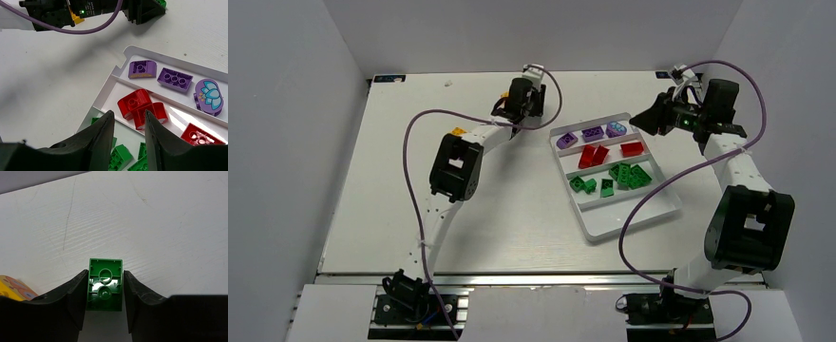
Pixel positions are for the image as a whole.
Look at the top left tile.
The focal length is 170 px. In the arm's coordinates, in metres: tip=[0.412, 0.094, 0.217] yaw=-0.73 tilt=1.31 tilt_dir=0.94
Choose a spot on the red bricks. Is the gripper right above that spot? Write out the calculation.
Red bricks: at (141, 106)
Going straight down, the gripper lands at: (168, 145)
Offset right in the picture ≈ -0.038 m
Offset up in the picture ≈ 0.065 m
Picture right, in the arm's axes = (cos(yaw), sin(yaw)) = (cos(-0.73), sin(-0.73)) = (0.745, -0.667)
Picture up, in the arm's axes = (-sin(yaw), cos(yaw)) = (0.667, 0.745)
Move = offset right × picture right + offset up × picture up = -0.038 × (0.745, -0.667) + 0.065 × (0.667, 0.745) = (0.015, 0.074) m
Target = tip + move = (0.412, 0.094) + (0.015, 0.074) = (0.427, 0.168) m
Length of the move = √(0.015² + 0.074²) = 0.076 m
Lined up (within 0.02 m)? 0.076 ≥ 0.02, so no
